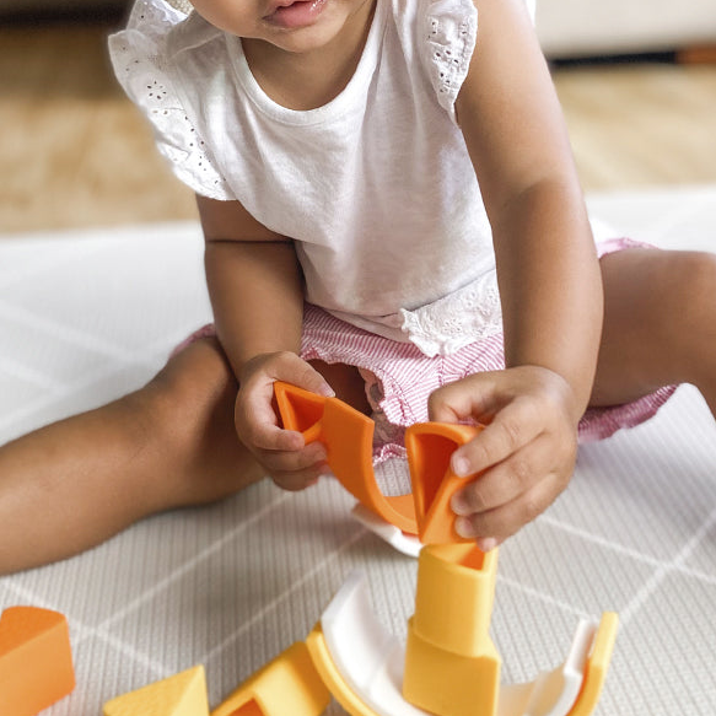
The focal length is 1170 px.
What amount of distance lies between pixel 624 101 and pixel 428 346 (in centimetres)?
110

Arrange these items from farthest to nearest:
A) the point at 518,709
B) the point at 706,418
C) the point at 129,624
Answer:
the point at 706,418 → the point at 129,624 → the point at 518,709

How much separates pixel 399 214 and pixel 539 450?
0.75 feet

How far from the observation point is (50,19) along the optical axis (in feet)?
7.82

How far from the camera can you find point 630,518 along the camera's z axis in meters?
0.66

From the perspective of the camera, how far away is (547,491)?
0.48 meters

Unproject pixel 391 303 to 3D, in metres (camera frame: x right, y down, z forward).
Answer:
(0.02, -0.03, 0.68)

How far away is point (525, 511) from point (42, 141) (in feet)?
4.10

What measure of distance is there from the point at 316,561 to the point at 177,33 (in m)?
0.31

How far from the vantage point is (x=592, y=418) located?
694 mm

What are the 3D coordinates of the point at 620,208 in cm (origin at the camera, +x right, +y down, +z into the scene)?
(27, -15, 117)

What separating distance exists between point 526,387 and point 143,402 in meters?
0.27

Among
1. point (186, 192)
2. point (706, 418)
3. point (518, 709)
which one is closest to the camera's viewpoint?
point (518, 709)

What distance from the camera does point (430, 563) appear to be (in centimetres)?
48

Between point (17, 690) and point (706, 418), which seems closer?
point (17, 690)

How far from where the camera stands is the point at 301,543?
25.9 inches

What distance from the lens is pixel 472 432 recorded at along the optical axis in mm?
450

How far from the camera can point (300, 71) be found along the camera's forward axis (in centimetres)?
62

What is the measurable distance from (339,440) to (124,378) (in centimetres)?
37

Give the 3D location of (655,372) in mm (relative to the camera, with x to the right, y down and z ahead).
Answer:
(162, 8, 637)

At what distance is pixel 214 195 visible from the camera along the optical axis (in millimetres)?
665

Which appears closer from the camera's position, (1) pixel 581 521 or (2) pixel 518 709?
(2) pixel 518 709

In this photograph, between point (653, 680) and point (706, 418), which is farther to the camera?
point (706, 418)
